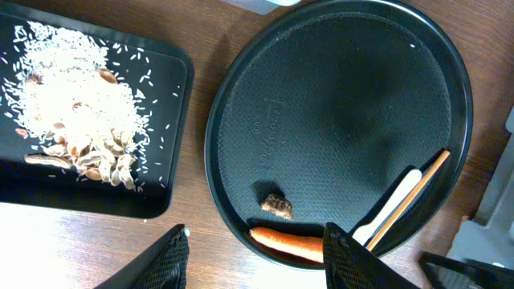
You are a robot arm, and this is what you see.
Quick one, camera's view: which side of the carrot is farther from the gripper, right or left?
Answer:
Right.
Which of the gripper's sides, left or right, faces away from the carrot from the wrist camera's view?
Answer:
Left.
